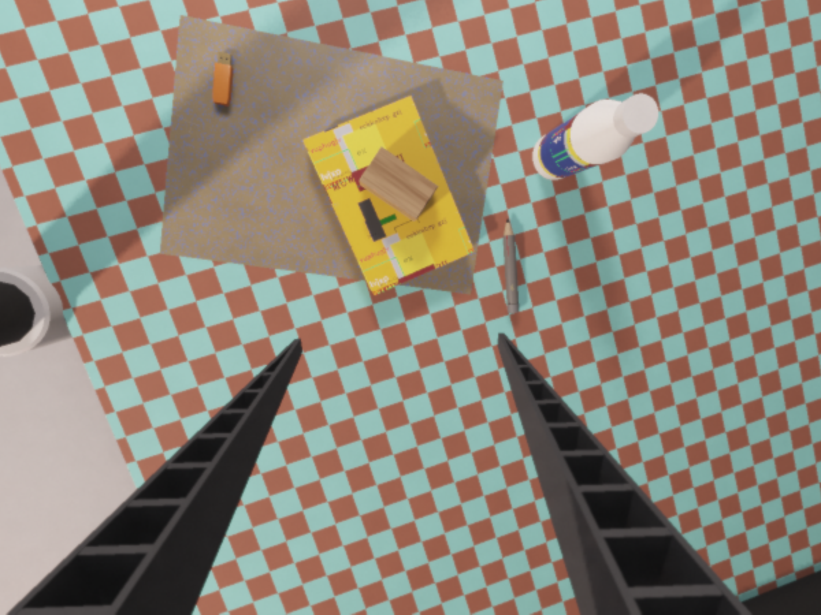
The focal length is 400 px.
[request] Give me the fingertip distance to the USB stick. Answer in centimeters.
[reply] I estimate 39.1cm.
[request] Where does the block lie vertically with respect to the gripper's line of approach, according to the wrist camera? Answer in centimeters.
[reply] I'd say 3.4cm up.
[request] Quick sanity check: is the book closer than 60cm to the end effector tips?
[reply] Yes.
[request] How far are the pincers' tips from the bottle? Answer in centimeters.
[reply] The bottle is 28.3cm away.
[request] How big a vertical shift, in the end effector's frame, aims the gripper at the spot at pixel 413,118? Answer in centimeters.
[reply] Jog 9.3cm up.
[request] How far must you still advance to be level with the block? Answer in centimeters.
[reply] Approx. 24.9cm.
